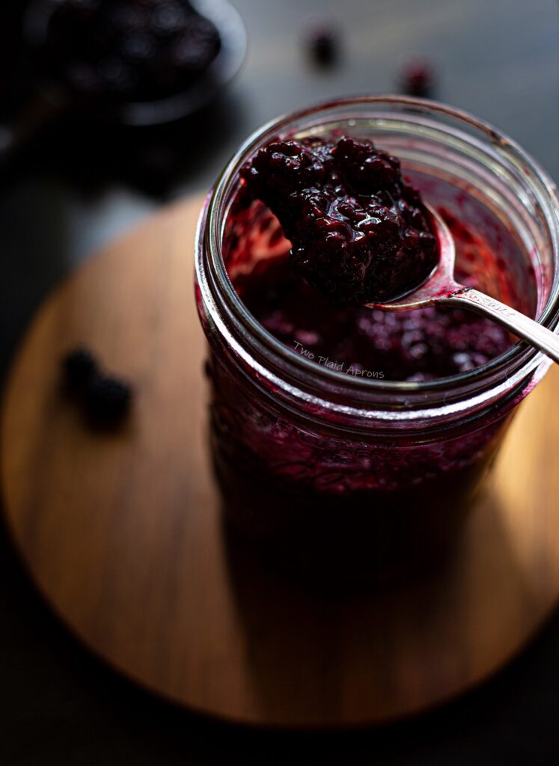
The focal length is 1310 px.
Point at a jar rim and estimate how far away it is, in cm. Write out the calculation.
Position in the image: (359, 383)
Edges: (203, 212), (558, 291)
Apparent span = sqrt((558 - 203)^2 + (291 - 212)^2) = 364 px
Actual span ≈ 8.5 cm
Distance = focal length * actual span / apparent span = 1310 * 8.5 / 364 = 30.6 cm
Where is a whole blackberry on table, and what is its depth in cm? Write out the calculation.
Position in the image: (106, 400)
Edges: (96, 424), (117, 378)
Apparent span = sqrt((117 - 96)^2 + (424 - 378)^2) = 51 px
Actual span ≈ 1.6 cm
Distance = focal length * actual span / apparent span = 1310 * 1.6 / 51 = 41.1 cm
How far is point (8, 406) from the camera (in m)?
0.427
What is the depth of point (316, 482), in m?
0.335
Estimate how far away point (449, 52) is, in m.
0.564
